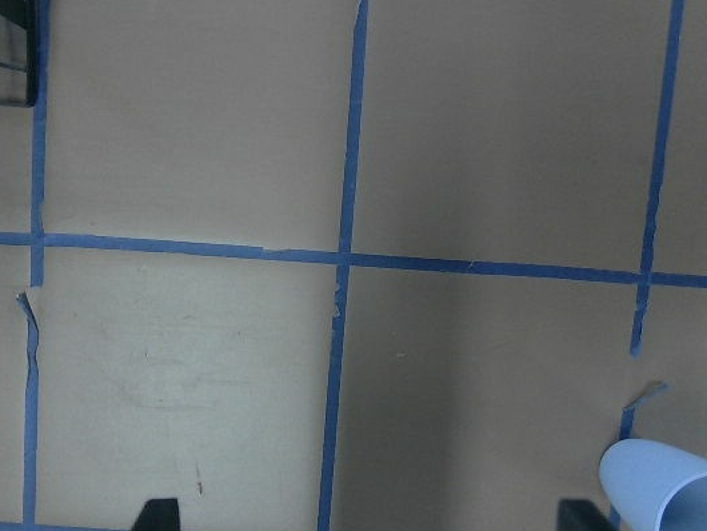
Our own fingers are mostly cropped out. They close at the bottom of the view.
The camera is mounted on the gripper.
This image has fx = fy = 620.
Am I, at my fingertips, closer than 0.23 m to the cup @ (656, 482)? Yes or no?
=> no
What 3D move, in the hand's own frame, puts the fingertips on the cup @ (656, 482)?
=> right 0.225 m, down 0.103 m and forward 0.259 m
